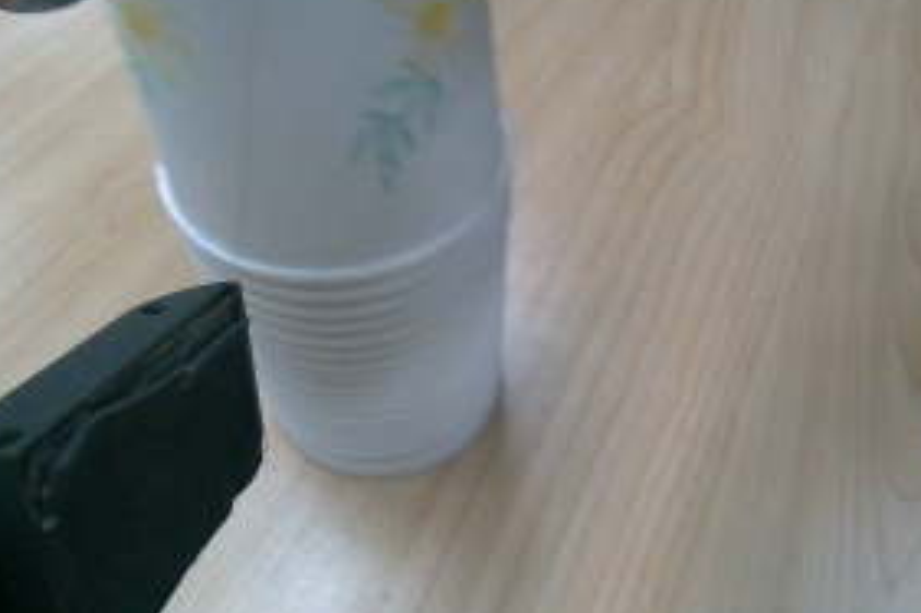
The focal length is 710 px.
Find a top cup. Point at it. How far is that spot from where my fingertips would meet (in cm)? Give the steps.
Where the fingertips would meet: pixel (614, 365), depth ≈ 11.4 cm
Top cup: pixel (306, 31), depth ≈ 9.8 cm
Forward = object depth - fingertip depth = 9.8 - 11.4 = -1.6 cm
Right of the fingertips ≈ -4.4 cm
Down from the fingertips ≈ -4.7 cm
Distance = √(forward² + right² + down²) = √((-1.6)² + (-4.4)² + (-4.7)²) = 6.6 cm
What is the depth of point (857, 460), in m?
0.227
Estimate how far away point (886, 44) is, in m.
0.359
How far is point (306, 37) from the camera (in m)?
0.098
